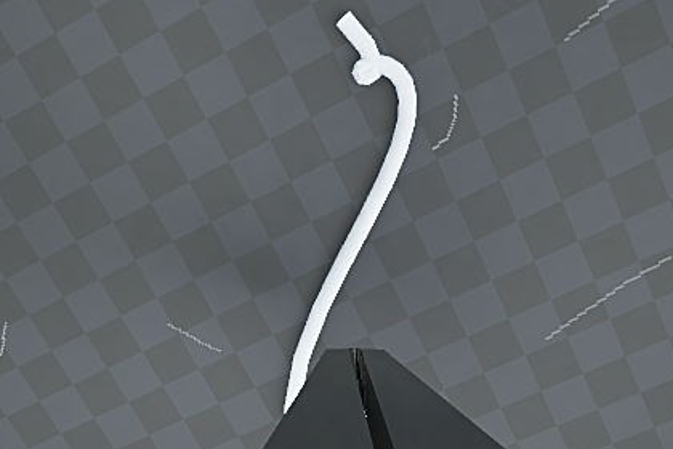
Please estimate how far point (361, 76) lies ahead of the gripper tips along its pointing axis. 1.2 in.
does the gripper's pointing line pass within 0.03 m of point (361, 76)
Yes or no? No.
